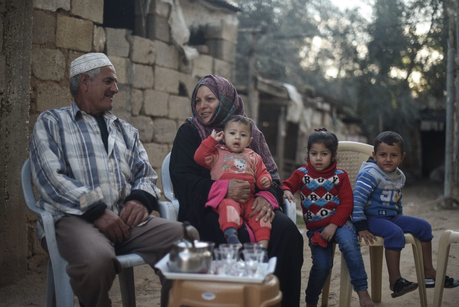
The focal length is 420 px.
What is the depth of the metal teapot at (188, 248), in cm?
172.3
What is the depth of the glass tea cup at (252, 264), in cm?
179.0
